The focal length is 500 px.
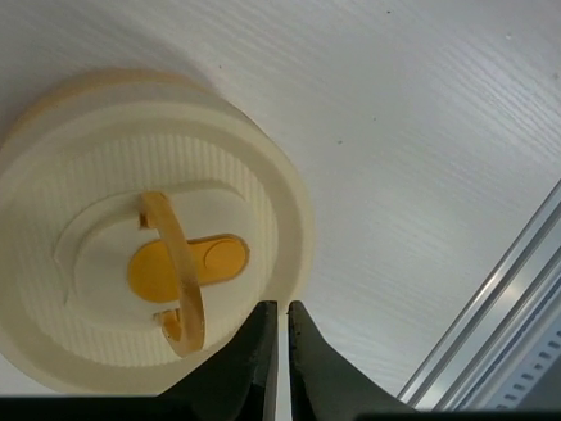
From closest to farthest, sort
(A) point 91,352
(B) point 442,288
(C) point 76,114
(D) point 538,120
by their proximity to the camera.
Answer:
(C) point 76,114
(A) point 91,352
(D) point 538,120
(B) point 442,288

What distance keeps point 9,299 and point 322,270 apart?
0.547ft

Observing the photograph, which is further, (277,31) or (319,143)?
(319,143)

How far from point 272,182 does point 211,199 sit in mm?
22

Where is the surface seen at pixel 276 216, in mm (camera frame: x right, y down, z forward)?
(-1, 2, 180)

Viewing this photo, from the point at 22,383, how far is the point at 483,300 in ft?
0.95

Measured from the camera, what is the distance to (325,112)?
0.794ft

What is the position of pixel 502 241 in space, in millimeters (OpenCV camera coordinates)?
(145, 21, 326)

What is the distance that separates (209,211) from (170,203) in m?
0.01

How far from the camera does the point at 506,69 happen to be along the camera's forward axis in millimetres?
271

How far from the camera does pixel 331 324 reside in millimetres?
301

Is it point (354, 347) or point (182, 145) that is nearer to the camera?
point (182, 145)

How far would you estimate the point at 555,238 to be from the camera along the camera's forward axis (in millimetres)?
343

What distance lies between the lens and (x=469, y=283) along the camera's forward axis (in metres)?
0.33

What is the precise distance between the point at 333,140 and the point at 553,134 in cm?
14.8

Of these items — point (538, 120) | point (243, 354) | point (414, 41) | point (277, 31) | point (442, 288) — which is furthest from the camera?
point (442, 288)

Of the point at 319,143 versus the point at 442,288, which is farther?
the point at 442,288

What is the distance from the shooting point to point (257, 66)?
22.1 cm

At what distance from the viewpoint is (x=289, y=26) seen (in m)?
0.22

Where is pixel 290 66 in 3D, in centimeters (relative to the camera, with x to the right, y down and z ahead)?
(0.4, -6.3, 22.7)

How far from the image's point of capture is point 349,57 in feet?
0.77

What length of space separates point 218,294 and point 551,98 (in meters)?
0.23

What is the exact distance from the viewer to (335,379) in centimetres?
8.6
